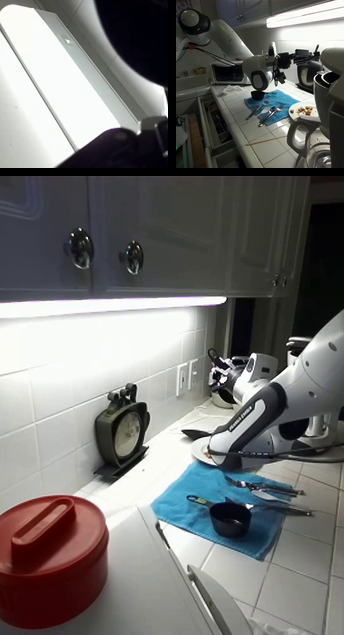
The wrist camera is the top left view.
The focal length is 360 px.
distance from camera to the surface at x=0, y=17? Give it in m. 0.480
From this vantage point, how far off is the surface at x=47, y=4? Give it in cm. 59.8
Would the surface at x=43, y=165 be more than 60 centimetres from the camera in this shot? no
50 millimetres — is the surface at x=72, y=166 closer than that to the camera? no
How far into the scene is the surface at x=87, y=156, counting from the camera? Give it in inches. 4.2
